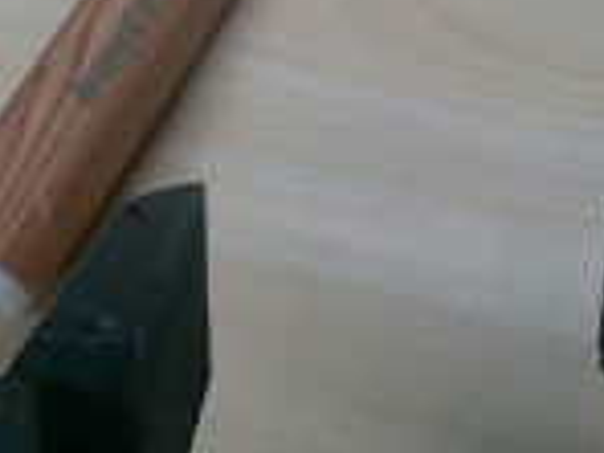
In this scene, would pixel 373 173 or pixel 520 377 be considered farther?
pixel 373 173

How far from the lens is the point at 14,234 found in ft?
0.483

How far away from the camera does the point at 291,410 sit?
141mm

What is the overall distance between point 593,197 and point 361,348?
4.6 centimetres

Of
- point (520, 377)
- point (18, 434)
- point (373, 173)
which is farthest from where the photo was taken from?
point (373, 173)

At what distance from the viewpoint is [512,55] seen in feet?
0.528

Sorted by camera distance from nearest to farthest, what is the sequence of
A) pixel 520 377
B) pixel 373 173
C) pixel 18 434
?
pixel 18 434 → pixel 520 377 → pixel 373 173

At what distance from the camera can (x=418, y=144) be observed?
157 mm

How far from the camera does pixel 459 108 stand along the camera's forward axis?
15.9cm

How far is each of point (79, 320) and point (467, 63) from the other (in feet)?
0.354

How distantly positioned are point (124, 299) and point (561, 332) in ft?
0.267

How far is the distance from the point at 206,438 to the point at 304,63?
0.240ft

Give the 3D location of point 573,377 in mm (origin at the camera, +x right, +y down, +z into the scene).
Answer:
(41, 23, 133)

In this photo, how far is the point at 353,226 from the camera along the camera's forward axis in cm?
15.3

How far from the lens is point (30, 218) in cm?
14.8

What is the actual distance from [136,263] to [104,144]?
7.6cm

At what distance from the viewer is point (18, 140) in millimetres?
152

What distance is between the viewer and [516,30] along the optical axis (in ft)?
0.536

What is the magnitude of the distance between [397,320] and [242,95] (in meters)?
0.056

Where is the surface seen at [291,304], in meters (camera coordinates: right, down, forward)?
(-0.002, 0.013, 0.149)

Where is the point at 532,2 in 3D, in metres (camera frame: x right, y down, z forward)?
(0.044, -0.043, 0.166)

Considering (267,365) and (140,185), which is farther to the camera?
(140,185)

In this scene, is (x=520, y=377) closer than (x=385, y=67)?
Yes
